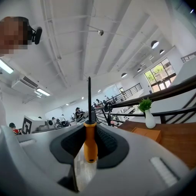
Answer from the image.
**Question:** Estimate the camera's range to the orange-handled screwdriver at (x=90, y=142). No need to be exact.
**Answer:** Roughly 0.1 metres

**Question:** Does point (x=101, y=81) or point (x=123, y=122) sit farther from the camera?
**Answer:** Point (x=101, y=81)

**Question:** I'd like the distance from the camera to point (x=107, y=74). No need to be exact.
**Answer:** Roughly 5.4 metres

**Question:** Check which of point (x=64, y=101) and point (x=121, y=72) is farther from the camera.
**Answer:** Point (x=121, y=72)

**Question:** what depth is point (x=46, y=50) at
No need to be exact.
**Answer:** Roughly 1.2 metres

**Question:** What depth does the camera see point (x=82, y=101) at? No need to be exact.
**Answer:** Roughly 5.3 metres

